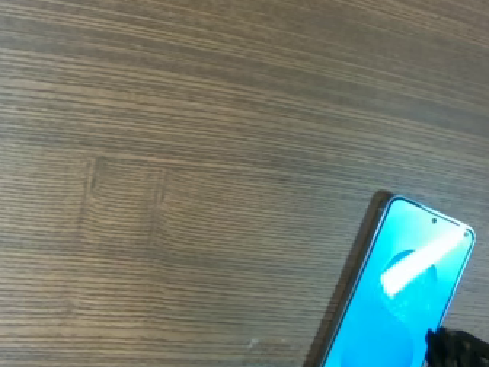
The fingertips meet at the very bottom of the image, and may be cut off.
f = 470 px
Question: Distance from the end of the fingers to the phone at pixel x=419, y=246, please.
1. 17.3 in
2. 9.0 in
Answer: 2

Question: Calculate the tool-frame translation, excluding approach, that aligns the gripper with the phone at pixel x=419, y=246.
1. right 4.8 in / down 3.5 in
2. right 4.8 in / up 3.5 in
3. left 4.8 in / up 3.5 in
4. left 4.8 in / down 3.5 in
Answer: 1

